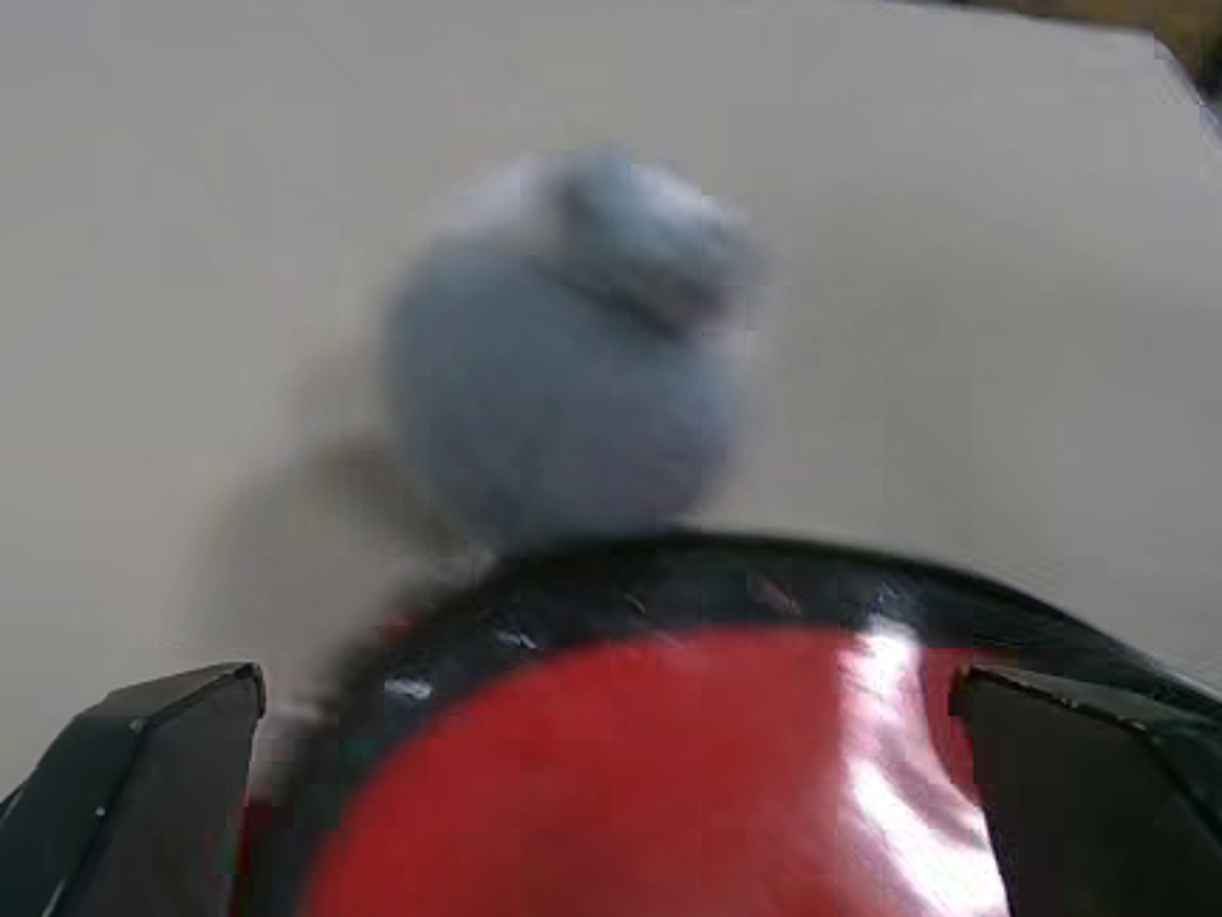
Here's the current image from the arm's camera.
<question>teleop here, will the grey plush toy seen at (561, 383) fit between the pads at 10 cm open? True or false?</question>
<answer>True</answer>
